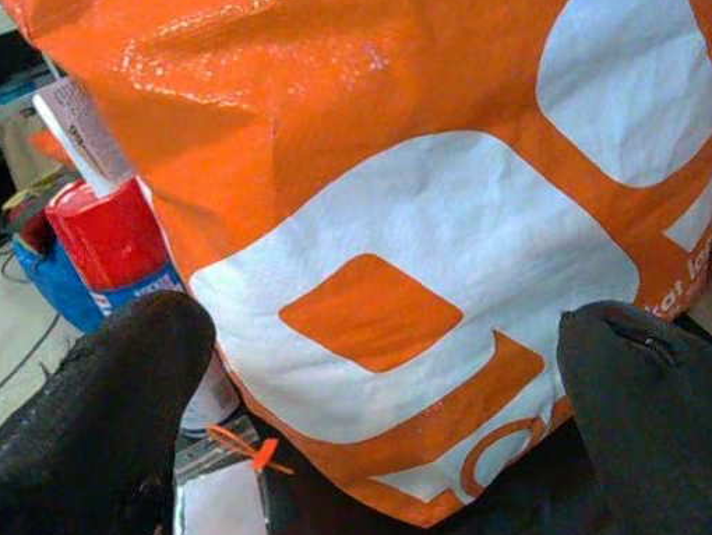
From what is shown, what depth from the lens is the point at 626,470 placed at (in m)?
0.079

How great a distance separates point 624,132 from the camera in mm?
245

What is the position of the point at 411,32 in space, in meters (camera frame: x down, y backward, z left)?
(-0.078, -0.190, -0.018)

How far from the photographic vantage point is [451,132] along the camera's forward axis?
8.34 inches

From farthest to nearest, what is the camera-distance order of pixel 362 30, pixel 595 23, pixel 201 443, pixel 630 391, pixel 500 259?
pixel 201 443 > pixel 500 259 > pixel 595 23 > pixel 362 30 > pixel 630 391

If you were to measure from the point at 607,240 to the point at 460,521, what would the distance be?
0.609ft

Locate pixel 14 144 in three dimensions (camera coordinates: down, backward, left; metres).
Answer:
(-0.295, -1.337, 0.820)

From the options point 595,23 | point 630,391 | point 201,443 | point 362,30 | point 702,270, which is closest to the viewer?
point 630,391

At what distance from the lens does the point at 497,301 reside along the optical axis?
25.5 cm

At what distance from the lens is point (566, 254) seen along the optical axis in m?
0.262

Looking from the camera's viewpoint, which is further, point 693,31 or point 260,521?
point 260,521

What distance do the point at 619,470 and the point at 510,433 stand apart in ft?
0.788

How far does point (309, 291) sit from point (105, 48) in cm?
11.4

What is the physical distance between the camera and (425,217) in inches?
8.88

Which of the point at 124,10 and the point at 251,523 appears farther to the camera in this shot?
the point at 251,523

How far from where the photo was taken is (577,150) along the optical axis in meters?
0.238

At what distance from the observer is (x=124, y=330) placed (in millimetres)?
76

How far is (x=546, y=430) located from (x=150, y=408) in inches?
11.47

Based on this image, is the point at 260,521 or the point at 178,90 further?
the point at 260,521

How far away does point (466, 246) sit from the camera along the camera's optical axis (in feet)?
0.778

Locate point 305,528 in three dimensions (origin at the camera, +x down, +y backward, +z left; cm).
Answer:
(16.5, -35.1, 3.2)

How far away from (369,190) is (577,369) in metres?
0.131

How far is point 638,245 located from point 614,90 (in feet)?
0.293
